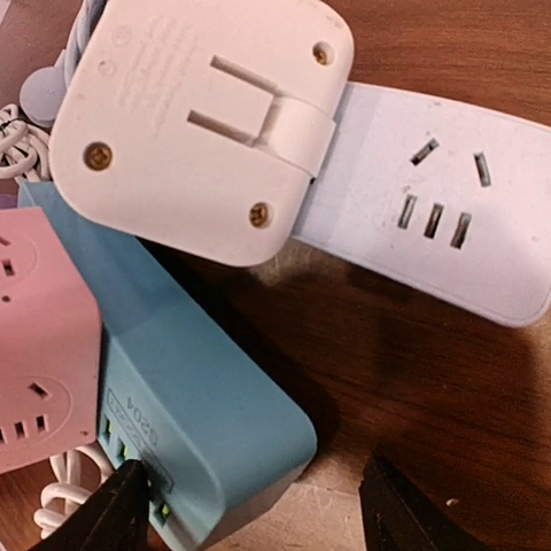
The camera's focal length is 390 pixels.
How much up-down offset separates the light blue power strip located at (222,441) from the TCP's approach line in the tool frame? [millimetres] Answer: up by 23 mm
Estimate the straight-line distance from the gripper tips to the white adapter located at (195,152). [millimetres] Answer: 81 mm
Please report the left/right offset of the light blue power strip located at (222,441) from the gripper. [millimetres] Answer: left by 7 mm
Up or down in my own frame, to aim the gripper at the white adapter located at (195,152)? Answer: up
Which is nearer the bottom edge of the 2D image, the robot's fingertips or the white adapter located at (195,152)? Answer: the robot's fingertips
